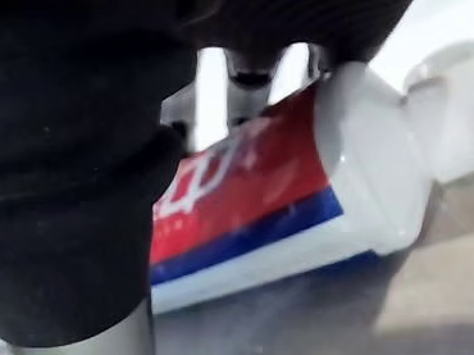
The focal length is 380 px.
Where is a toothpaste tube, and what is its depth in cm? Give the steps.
Location: (322, 182)
Opposite edges: (326, 79), (370, 251)
Size in the image = sqrt((370 - 326)^2 + (251 - 79)^2) = 178 px
Actual size: about 4.4 cm
Distance = focal length * actual size / size in the image = 380 * 4.4 / 178 = 9.4 cm
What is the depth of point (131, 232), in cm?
6.9
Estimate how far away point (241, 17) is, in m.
0.077
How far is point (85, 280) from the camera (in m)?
0.071
